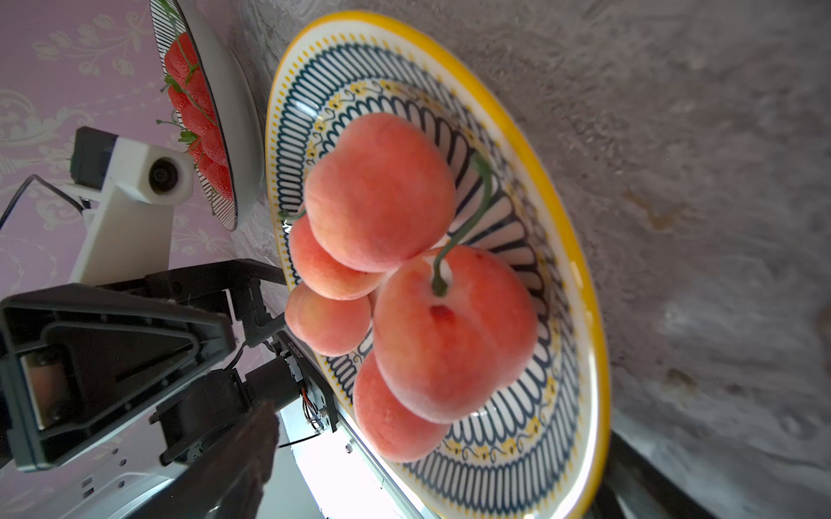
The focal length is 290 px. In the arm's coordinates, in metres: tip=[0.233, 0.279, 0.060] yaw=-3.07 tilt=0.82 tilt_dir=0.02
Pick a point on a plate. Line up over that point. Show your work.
Plate: at (517, 462)
Spot straight below the gripper: (503, 344)
Offset right in the picture: about 0.025 m
Offset up in the picture: about -0.016 m
Picture right, in the arm's axes = (cos(yaw), sin(yaw)) = (cos(-3.07), sin(-3.07)) = (-0.997, -0.072)
Picture up, in the arm's axes = (-sin(yaw), cos(yaw)) = (0.072, -0.997)
Move = offset right * picture right + offset up * picture up = 0.025 * (-0.997, -0.072) + (-0.016) * (0.072, -0.997) = (-0.026, 0.014) m
New position = tip + move = (0.233, 0.279) + (-0.026, 0.014) = (0.207, 0.293) m
Length of the move = sqrt((-0.026)^2 + 0.014^2) = 0.030 m
Lined up before moving (within 0.02 m)? 0.030 >= 0.02, so no
